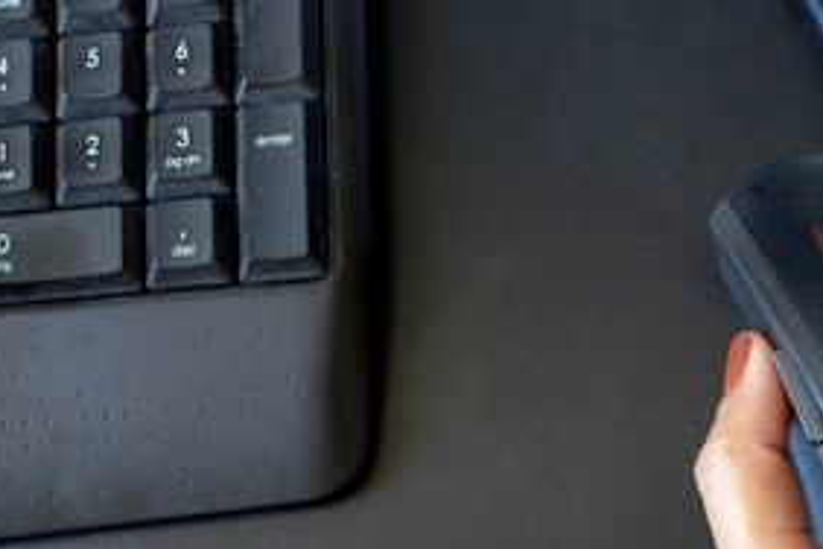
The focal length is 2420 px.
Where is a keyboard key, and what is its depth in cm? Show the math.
Location: (275, 194)
Opposite edges: (275, 103), (278, 278)
Apparent size = sqrt((278 - 275)**2 + (278 - 103)**2) = 175 px
Actual size ~ 3.7 cm
Distance = focal length * actual size / apparent size = 2420 * 3.7 / 175 = 51.2 cm
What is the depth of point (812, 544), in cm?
48.4
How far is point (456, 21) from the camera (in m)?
0.548
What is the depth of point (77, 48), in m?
0.514
